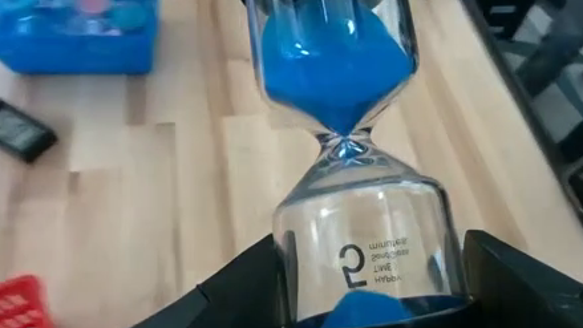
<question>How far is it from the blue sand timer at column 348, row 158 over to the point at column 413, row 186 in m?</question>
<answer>0.015 metres</answer>
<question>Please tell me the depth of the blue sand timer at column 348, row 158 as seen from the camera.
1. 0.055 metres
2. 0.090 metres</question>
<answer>2</answer>
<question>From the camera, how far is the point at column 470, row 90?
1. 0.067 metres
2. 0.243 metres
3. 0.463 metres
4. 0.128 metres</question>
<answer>3</answer>
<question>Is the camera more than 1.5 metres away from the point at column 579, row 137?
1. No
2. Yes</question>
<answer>1</answer>
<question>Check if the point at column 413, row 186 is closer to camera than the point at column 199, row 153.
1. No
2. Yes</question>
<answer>2</answer>
